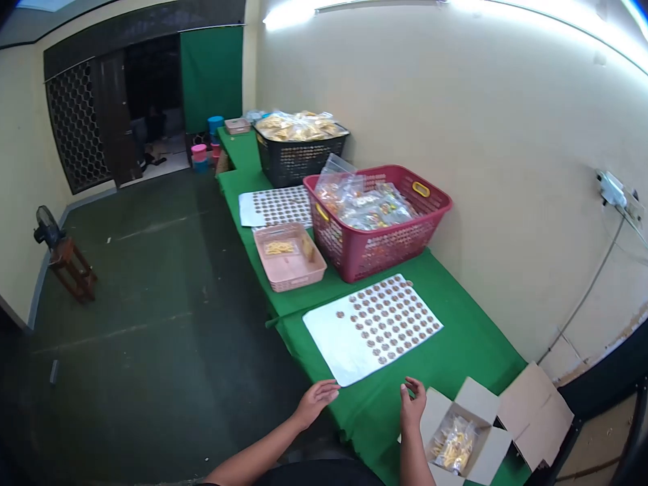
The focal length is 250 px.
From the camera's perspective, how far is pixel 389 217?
99.8cm

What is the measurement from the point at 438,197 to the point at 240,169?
4.297 ft

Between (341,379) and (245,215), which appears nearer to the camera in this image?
(341,379)

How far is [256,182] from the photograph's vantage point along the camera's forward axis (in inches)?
60.89

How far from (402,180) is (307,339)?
888 millimetres

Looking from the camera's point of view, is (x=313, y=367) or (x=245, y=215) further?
(x=245, y=215)

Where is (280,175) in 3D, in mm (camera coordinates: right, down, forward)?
(-261, -408, 1457)

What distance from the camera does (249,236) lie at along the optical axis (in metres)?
1.15

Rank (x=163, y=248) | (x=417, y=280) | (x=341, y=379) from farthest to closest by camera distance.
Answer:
(x=163, y=248) → (x=417, y=280) → (x=341, y=379)

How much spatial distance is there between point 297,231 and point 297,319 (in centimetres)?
46.7

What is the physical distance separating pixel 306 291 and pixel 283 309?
12.6 centimetres

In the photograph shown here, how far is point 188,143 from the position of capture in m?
2.88

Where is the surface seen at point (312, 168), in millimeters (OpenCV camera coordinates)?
(-72, -462, 1494)

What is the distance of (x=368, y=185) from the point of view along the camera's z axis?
1.18 meters

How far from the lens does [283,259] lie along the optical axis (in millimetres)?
1053

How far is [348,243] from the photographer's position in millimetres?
837

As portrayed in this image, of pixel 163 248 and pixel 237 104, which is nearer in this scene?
pixel 163 248

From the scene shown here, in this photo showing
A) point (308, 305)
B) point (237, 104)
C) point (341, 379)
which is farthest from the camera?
point (237, 104)

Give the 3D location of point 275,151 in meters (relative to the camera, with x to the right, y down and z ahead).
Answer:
(-0.273, -0.516, 1.318)

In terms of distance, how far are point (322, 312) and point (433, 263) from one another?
23.30 inches

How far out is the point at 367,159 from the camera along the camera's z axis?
2164 mm

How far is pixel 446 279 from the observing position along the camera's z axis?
3.428 feet

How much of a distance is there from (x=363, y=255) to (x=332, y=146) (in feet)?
2.79
